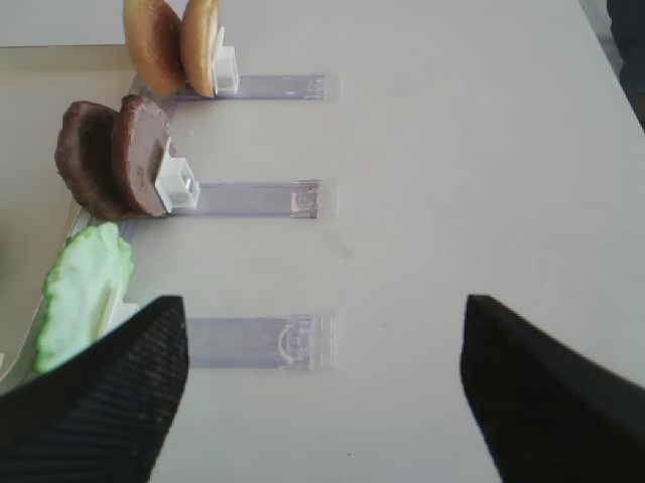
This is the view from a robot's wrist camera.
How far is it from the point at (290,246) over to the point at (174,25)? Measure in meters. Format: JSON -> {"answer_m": 0.242}
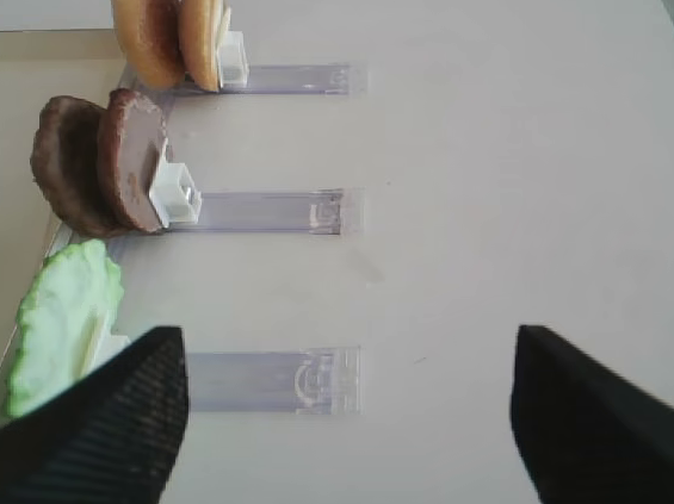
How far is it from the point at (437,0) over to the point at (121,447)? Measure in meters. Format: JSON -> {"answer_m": 0.559}
